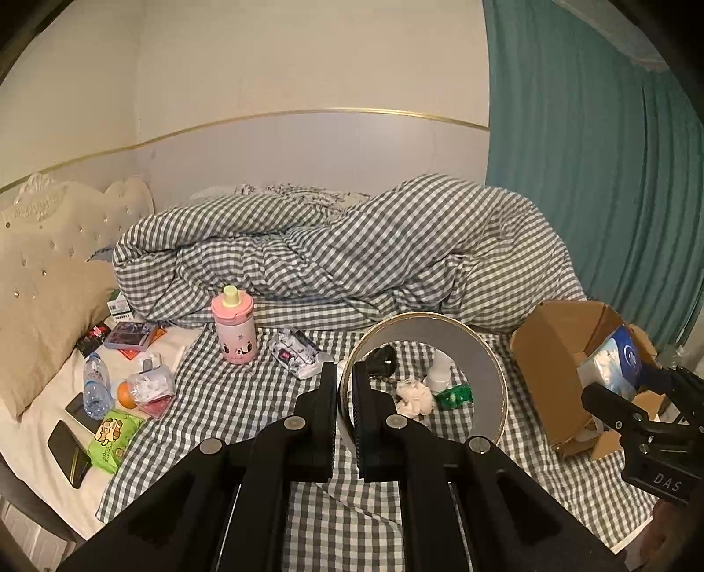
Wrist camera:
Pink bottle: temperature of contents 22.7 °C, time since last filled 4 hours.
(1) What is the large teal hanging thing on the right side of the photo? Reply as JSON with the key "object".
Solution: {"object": "curtain"}
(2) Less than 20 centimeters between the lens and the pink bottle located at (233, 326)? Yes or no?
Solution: no
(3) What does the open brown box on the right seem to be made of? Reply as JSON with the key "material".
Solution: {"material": "cardboard"}
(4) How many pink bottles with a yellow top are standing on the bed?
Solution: There is one pink bottle with a yellow top.
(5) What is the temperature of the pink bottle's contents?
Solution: 22.7 °C
